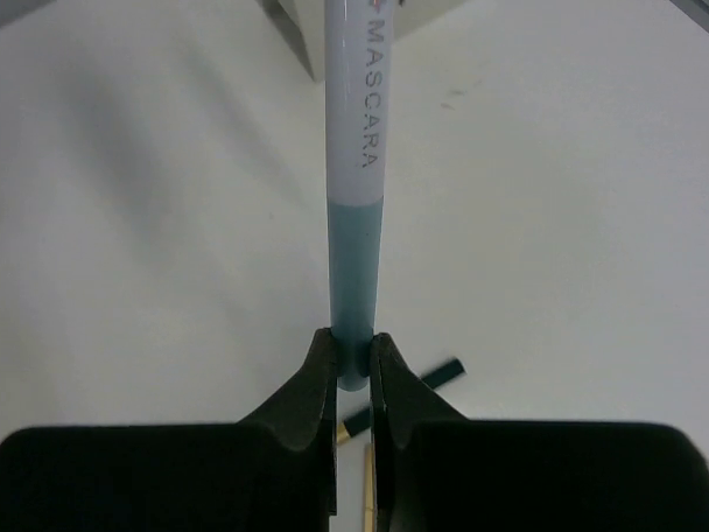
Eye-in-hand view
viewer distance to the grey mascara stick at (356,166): 10.1 centimeters
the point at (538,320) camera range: 33.4 centimeters
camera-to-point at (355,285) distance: 12.2 centimeters
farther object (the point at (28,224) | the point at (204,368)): the point at (28,224)
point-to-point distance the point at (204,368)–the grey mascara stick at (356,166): 29.0 centimeters
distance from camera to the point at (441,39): 42.9 centimeters
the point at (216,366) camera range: 34.8 centimeters
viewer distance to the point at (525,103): 39.6 centimeters
